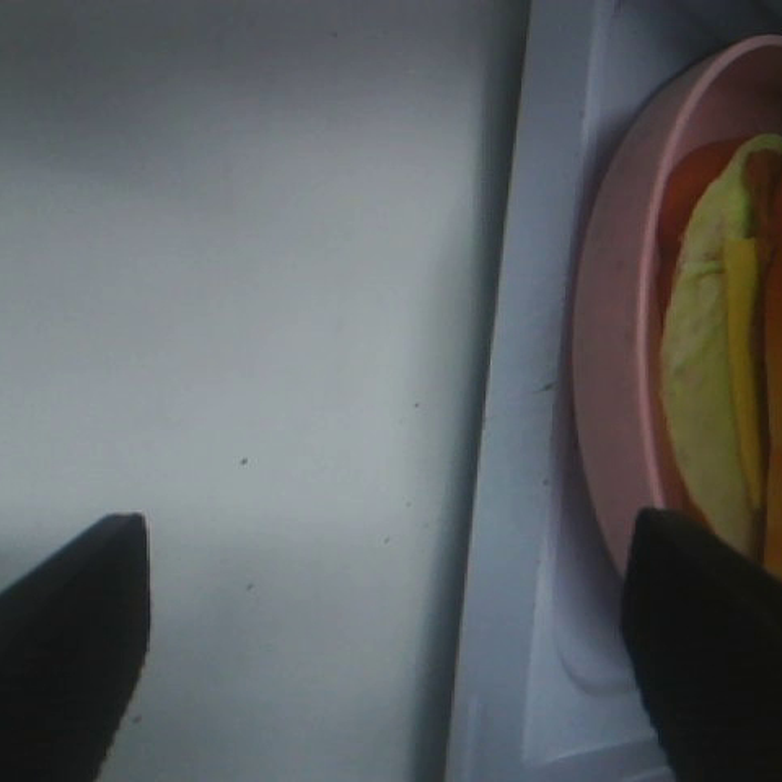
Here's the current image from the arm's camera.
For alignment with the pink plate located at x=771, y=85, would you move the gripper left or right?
Right.
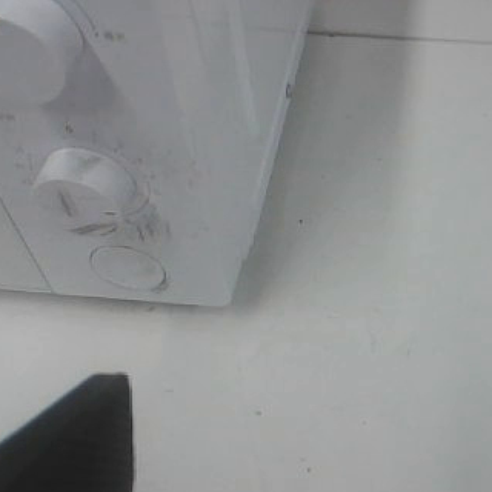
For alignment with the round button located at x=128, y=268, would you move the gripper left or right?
Left.
